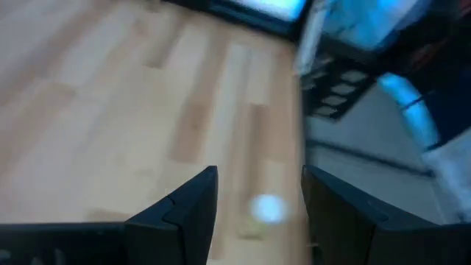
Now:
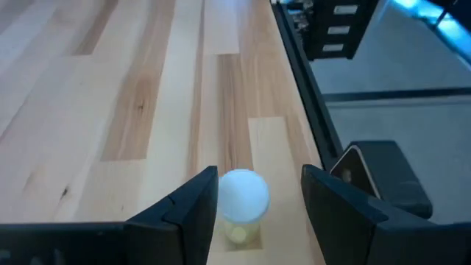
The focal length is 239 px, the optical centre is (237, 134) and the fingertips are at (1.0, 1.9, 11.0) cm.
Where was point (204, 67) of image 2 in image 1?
[242, 111]
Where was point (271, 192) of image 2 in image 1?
[281, 211]
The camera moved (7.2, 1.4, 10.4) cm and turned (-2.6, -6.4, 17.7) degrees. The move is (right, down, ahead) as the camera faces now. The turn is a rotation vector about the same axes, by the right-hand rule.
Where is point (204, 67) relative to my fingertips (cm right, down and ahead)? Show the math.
In image 1: (242, 111)
Lens distortion: small
Corrected for the turn = (242, 111) rotated by (2.6, 6.4, -17.7) degrees = (260, 95)
Shift in x = 260 − 204 = 56 px
Pixels from centre = 260 − 237 = 23 px
Depth = (focal length × move right − pixels from centre × move ahead) ÷ shift = (239 × 7.2 − 23 × 10.4) ÷ 56 = (1720.8 − 239.2) ÷ 56 = 1481.6 ÷ 56 = 26.5 cm
Right of the camera = (x − centre x) × depth ÷ focal length = (204 − 237) × 26.5 ÷ 239 = -3.7 cm
Down from the camera = (y − centre y) × depth ÷ focal length = (67 − 134) × 26.5 ÷ 239 = -7.4 cm
Offset = (right, down, depth) − fingertips = (-3.7, -7.4, 26.5) − (1.0, 1.9, 11.0) = (-4.7, -9.3, 15.5) cm
Between the fingers? no
